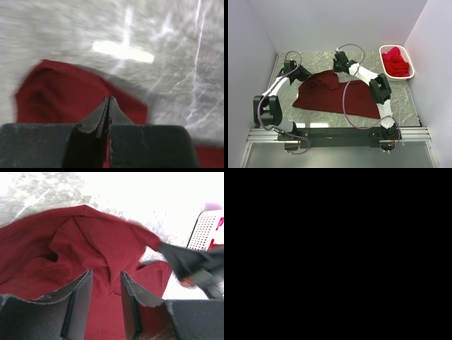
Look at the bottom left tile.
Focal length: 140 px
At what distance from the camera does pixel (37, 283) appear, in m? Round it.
0.22 meters
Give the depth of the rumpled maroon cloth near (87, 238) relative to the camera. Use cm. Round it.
24 centimeters
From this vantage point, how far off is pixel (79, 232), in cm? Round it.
24 centimeters
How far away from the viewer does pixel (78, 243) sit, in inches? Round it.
9 inches
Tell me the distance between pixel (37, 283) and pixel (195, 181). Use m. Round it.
0.61 meters
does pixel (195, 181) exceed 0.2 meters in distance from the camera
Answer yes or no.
Yes
